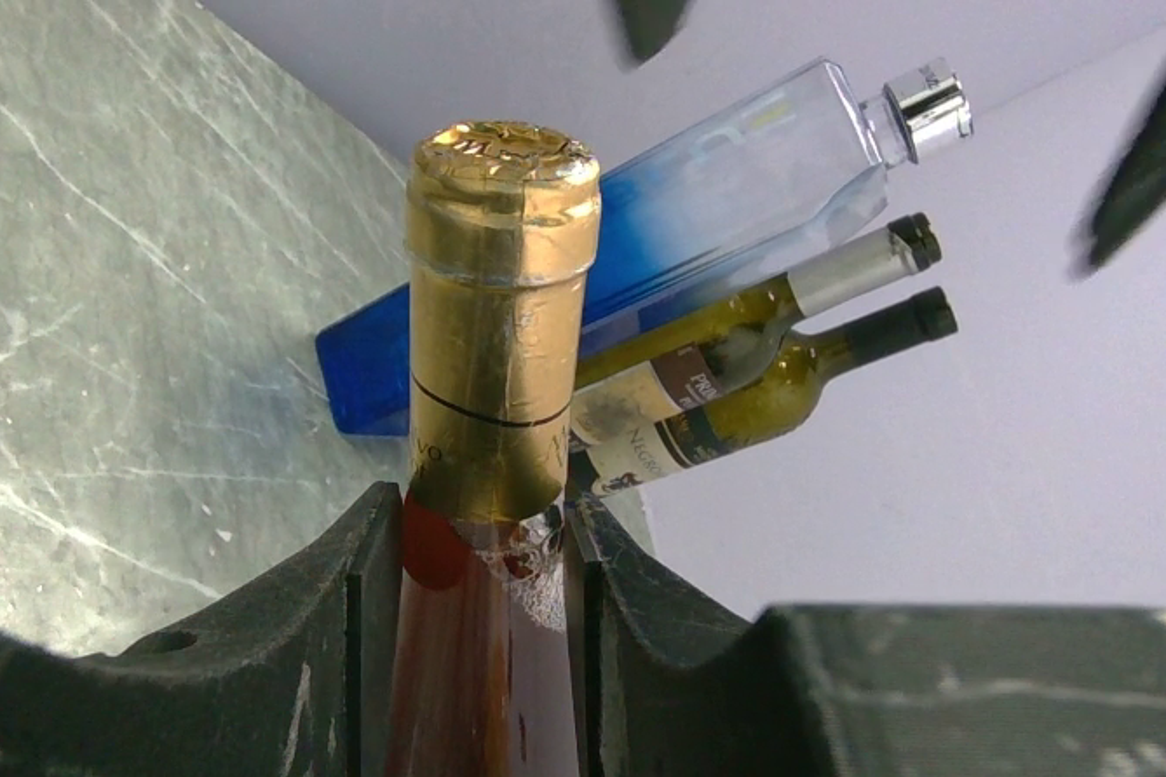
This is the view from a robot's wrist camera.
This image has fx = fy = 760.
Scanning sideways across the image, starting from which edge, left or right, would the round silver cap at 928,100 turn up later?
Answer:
left
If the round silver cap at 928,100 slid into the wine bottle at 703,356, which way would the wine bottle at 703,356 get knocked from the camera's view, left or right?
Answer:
left
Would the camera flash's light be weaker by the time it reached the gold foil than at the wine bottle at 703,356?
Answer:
no
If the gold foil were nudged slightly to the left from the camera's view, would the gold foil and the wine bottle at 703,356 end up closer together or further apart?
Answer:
further apart
